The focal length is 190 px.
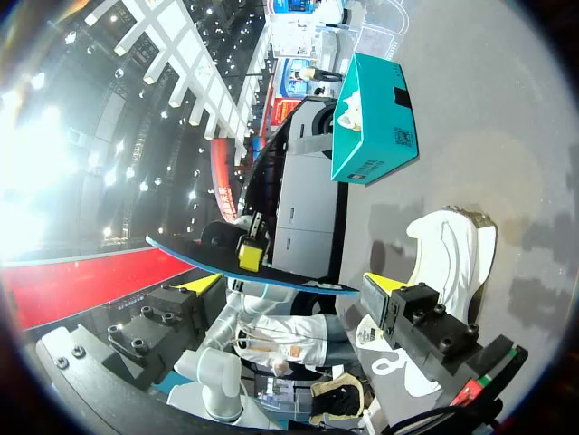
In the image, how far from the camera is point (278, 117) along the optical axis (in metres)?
6.448

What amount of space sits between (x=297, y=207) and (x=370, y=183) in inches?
80.05

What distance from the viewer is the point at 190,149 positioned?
580.3 cm

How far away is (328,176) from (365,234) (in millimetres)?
2129

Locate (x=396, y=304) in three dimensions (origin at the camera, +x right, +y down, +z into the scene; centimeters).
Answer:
(4.6, 4.3, 7.0)

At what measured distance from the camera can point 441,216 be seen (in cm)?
17.7

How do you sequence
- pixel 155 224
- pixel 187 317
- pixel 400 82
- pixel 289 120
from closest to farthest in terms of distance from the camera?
pixel 187 317 < pixel 400 82 < pixel 289 120 < pixel 155 224

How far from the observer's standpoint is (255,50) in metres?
6.256

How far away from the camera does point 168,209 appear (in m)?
5.251

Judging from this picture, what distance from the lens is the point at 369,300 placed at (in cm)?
9.8

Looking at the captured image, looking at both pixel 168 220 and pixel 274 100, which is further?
pixel 274 100

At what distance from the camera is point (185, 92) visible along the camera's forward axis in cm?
480.9

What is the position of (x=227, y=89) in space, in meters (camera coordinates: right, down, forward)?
(-2.694, -4.856, 6.408)

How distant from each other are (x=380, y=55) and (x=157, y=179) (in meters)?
6.188

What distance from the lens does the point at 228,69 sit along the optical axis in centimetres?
613.1

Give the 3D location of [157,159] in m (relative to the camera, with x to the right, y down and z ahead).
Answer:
(-4.140, -1.480, 4.657)

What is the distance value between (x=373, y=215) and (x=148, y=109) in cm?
639.9

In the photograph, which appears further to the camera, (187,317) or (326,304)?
(326,304)

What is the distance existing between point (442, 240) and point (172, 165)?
6.625 m

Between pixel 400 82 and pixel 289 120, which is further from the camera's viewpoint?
pixel 289 120

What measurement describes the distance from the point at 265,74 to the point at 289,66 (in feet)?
3.690

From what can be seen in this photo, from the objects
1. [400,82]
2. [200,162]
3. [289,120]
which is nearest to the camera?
[400,82]

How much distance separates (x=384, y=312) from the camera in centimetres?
7.9
